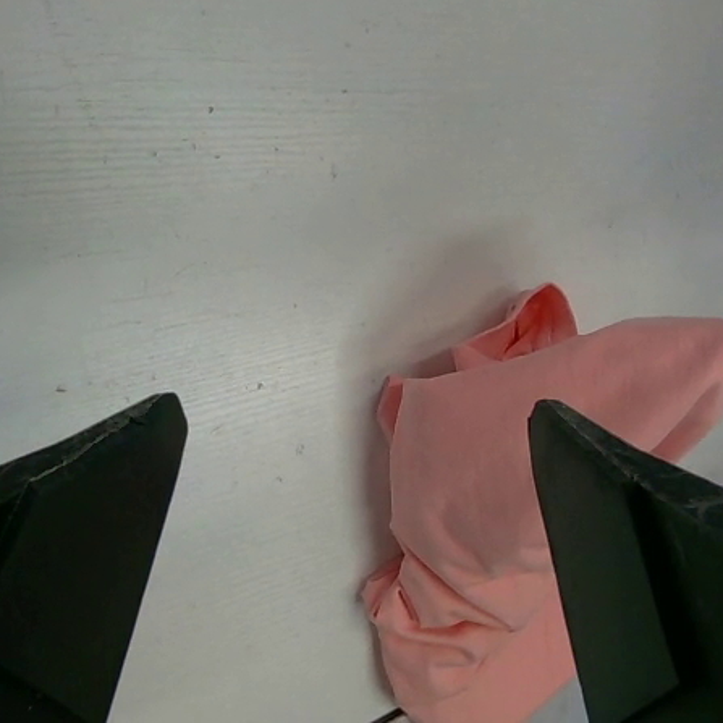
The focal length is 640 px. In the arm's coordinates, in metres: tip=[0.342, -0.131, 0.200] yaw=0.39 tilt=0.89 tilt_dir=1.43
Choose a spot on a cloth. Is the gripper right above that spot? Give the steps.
Cloth: at (465, 610)
Spot straight below the gripper: (166, 328)
Error right in the image ~ 0.151 m
Error up in the image ~ -0.172 m
Image right, in the arm's axes = (cos(yaw), sin(yaw)) = (cos(0.39), sin(0.39)) = (0.925, 0.380)
Image up, in the arm's axes = (-sin(yaw), cos(yaw)) = (-0.380, 0.925)
Move = error right * image right + error up * image up = 0.151 * (0.925, 0.380) + (-0.172) * (-0.380, 0.925) = (0.205, -0.102) m
Target = tip + move = (0.342, -0.131) + (0.205, -0.102) = (0.547, -0.233) m
Distance to move = sqrt(0.205**2 + (-0.102)**2) = 0.229 m
Lined up (within 0.02 m)? 0.229 >= 0.02, so no
